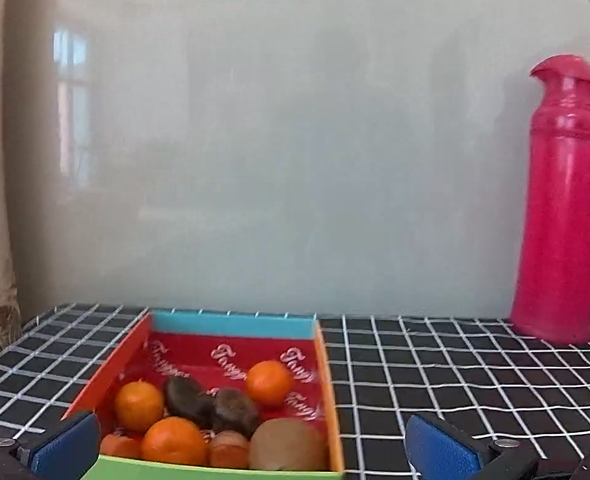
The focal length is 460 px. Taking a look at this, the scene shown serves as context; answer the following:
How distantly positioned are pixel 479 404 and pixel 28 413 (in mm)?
415

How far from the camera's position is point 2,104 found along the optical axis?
57.8 cm

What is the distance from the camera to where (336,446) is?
0.238 m

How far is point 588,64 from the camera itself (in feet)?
1.683

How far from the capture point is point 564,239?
54.1 cm

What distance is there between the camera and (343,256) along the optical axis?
0.660 metres

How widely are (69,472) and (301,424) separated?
0.679 ft

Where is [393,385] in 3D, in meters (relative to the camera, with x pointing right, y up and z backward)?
(0.099, -0.141, -0.435)

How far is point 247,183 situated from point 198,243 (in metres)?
0.112

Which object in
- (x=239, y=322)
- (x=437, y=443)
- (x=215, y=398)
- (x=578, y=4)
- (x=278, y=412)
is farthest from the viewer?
(x=578, y=4)

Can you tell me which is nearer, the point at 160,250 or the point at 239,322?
the point at 239,322

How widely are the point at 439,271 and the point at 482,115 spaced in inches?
9.43

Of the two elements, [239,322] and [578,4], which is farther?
[578,4]

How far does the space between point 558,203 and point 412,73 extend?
10.55 inches

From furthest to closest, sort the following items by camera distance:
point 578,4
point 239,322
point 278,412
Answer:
1. point 578,4
2. point 239,322
3. point 278,412

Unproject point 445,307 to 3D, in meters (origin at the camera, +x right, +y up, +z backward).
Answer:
(0.228, -0.096, -0.666)

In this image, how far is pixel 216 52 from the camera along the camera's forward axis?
621 millimetres

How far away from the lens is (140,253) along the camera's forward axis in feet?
2.187

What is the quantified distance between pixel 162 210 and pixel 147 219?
2.7 cm

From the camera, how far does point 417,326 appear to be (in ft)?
1.979

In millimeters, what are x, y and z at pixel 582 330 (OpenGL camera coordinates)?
(400, -109, -543)

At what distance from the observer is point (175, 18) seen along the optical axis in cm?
61.4

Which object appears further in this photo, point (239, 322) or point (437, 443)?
point (239, 322)
